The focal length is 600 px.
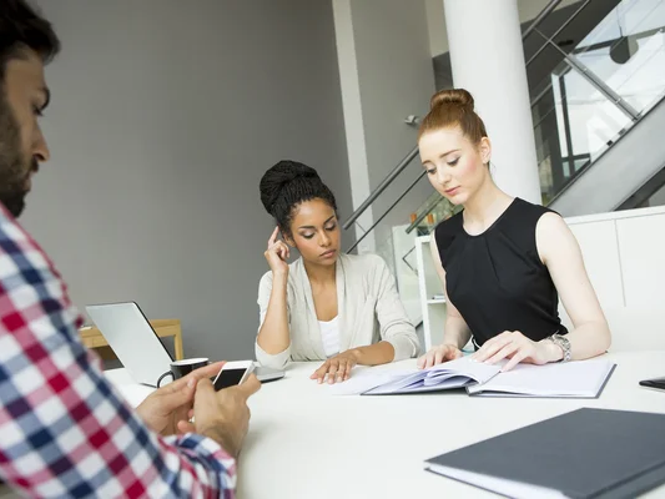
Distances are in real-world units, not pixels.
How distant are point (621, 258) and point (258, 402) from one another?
2145 mm

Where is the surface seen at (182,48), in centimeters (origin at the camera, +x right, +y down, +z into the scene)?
(-109, -146, 431)

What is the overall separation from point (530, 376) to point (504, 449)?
472 millimetres

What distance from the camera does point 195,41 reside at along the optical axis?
441cm

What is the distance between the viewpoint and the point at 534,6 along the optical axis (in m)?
5.94

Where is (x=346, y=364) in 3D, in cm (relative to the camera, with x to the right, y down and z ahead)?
(3, 27, 139)

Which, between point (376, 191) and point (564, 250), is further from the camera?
point (376, 191)

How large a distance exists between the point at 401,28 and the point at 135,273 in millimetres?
3898

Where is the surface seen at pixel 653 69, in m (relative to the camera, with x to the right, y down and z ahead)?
(1.89, -1.06, 3.55)

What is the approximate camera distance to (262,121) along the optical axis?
4823 millimetres

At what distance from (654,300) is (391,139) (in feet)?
11.6

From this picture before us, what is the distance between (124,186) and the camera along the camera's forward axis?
12.6 feet

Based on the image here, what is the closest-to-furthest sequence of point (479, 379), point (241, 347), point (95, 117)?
point (479, 379) → point (95, 117) → point (241, 347)

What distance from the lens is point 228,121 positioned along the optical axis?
4561mm

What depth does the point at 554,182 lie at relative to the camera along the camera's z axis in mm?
4010

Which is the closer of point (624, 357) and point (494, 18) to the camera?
point (624, 357)

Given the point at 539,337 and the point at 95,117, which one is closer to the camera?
the point at 539,337

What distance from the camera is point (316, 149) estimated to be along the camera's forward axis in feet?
17.3

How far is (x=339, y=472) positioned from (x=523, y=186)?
2644 mm

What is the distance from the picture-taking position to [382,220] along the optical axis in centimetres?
516

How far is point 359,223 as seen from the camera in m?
5.55

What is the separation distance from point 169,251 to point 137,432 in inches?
145

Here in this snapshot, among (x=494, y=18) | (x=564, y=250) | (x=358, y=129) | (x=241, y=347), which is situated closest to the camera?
(x=564, y=250)
